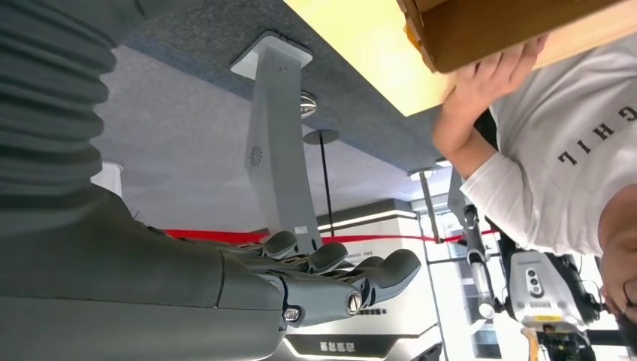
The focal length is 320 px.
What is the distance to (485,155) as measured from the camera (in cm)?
73.9

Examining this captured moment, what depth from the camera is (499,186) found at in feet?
2.397

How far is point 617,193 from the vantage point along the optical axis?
605 millimetres

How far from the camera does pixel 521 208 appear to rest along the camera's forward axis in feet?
2.358

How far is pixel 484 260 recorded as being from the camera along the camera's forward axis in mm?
1754

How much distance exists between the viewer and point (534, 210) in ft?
2.302

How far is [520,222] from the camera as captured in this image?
71.9 cm

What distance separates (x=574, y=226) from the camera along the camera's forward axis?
0.657 metres

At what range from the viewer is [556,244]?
691 mm
